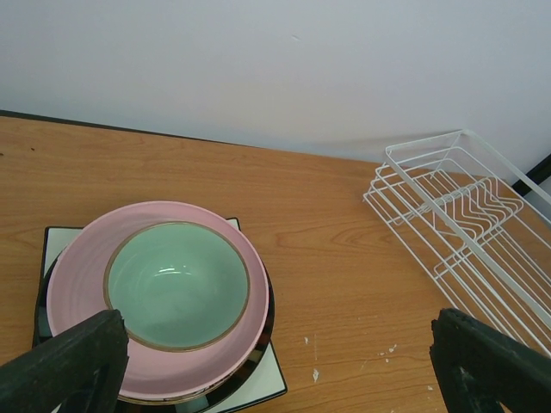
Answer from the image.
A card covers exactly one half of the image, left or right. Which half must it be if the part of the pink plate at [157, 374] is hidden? left
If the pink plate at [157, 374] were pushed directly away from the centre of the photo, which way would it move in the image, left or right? left
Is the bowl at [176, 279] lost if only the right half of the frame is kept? yes
